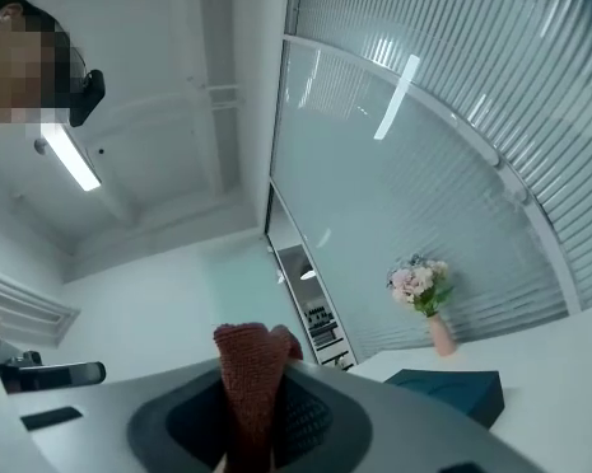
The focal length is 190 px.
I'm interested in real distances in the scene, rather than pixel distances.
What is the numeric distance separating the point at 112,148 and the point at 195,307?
219.2cm

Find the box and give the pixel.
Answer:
(448, 390)

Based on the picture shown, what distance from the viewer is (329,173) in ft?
3.235

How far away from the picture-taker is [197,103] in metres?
1.669

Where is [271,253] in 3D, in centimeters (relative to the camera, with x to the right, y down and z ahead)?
(-30.1, 21.5, 240.5)

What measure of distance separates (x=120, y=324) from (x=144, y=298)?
46.6 cm

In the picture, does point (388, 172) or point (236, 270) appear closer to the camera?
point (388, 172)

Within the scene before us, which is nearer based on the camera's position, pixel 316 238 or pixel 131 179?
pixel 316 238

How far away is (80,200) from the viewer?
1.631m

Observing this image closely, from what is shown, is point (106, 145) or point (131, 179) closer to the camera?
point (106, 145)

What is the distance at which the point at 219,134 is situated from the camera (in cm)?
222.9

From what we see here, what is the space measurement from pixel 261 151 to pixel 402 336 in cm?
172.1

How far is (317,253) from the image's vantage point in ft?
4.330

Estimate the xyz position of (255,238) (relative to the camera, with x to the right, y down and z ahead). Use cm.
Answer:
(-52.9, 2.0, 248.2)

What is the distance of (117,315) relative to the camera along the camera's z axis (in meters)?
1.574

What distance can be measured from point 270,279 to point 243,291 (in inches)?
13.86

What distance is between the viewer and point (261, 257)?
2.347 meters

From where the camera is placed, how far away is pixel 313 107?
915 millimetres

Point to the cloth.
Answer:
[250,408]
